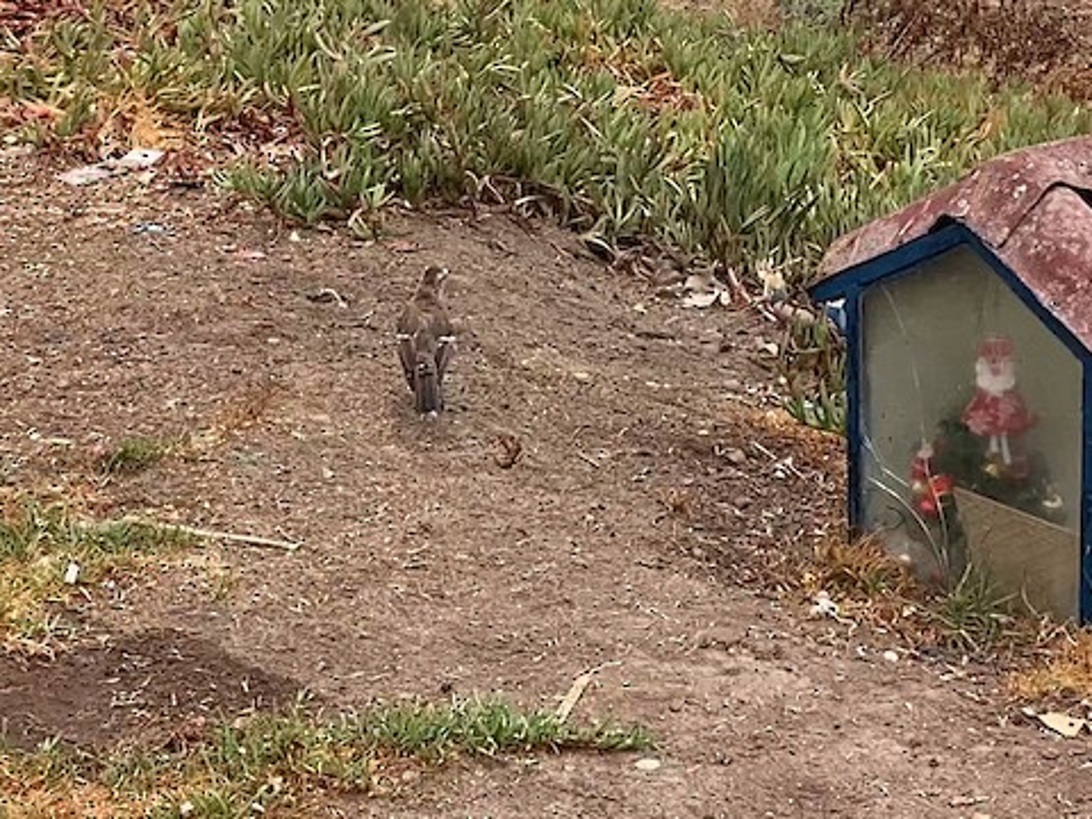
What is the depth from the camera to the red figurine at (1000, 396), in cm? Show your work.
Edges: (980, 345), (1013, 467)
Actual size across the view ≈ 30.4 cm
Size in pixels = √((1013 - 980)² + (467 - 345)²) = 126 px
Focal length ≈ 2190 px
Distance = focal length · actual size / size in pixels = 2190 · 30.4 / 126 = 528.4 cm
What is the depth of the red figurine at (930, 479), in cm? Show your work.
Edges: (926, 441), (931, 518)
Actual size across the view ≈ 19.4 cm
Size in pixels = √((931 - 926)² + (518 - 441)²) = 77 px
Distance = focal length · actual size / size in pixels = 2190 · 19.4 / 77 = 551.8 cm
